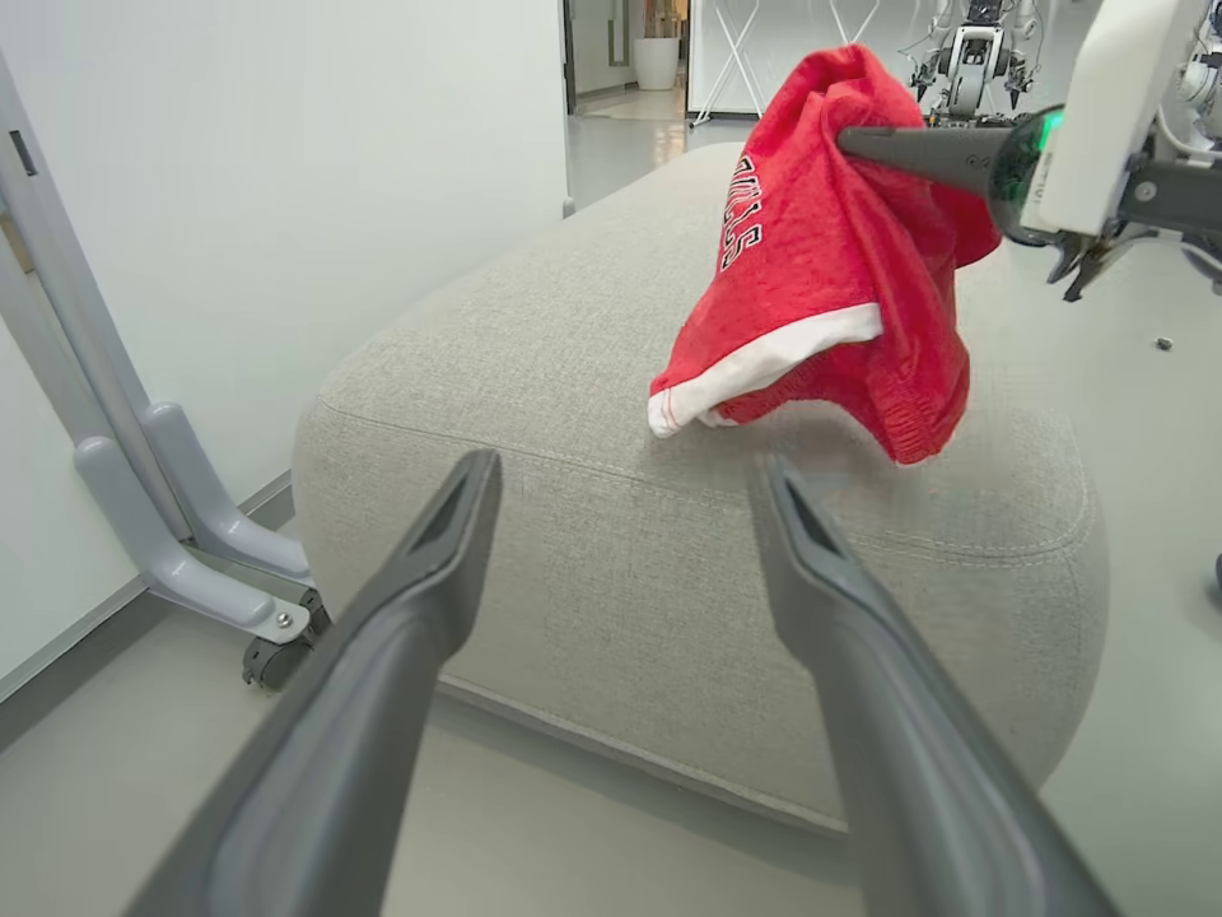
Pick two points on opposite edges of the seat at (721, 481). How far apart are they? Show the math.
True size ≈ 53.6 cm
Edge pixels: (394, 322), (1099, 666)
Size in the image = √((1099 − 394)² + (666 − 322)²) = 784 px
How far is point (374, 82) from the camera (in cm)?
81.4
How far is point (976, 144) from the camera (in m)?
0.241
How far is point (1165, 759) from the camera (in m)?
0.549
